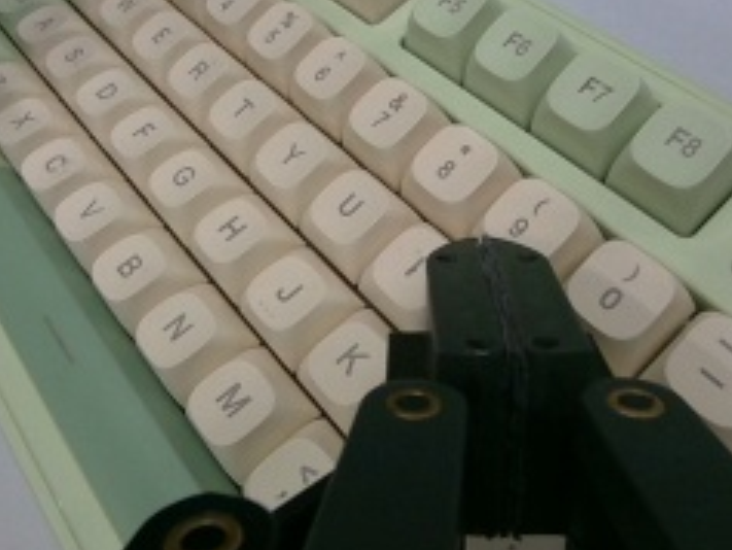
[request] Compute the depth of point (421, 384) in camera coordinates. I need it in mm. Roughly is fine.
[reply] 70
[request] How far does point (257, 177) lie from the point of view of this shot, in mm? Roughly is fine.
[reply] 139
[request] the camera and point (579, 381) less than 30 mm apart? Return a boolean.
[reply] false
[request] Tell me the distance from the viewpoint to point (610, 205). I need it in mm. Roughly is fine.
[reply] 116
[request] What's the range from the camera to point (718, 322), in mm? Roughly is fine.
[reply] 95
